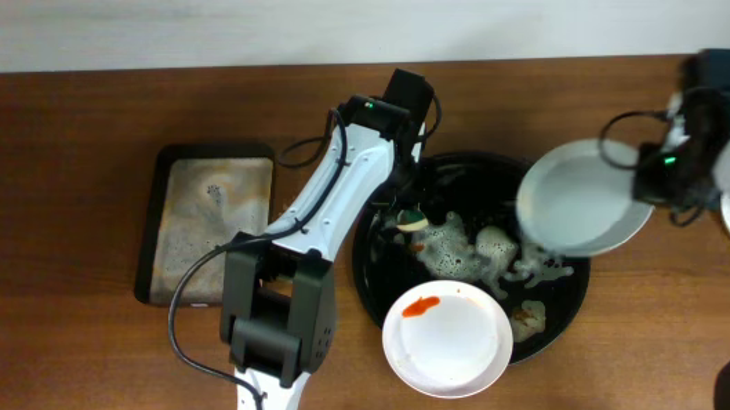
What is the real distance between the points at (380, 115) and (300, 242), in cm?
18.6
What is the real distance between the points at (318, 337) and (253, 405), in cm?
10.6
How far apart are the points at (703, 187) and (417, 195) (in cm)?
35.0
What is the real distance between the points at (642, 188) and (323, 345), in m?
0.408
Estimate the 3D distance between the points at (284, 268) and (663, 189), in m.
0.443
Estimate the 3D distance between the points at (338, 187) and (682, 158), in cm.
36.6
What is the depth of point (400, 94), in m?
0.743
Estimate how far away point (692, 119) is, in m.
0.603
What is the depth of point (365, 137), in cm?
64.5
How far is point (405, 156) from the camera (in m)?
0.713
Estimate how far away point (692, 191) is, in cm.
70.3
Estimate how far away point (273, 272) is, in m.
0.589
